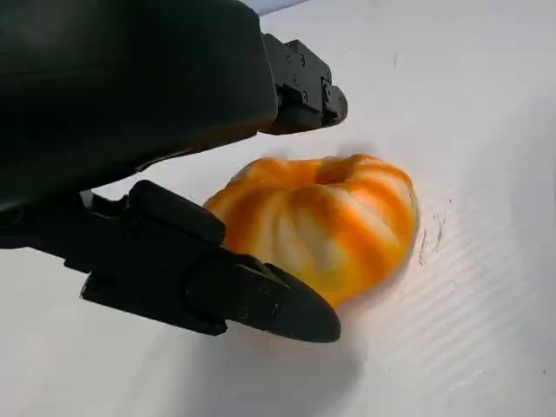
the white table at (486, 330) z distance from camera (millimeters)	130
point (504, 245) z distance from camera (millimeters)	148
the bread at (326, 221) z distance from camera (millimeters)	133
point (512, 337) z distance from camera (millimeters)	125
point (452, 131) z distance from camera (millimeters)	202
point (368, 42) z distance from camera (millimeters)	305
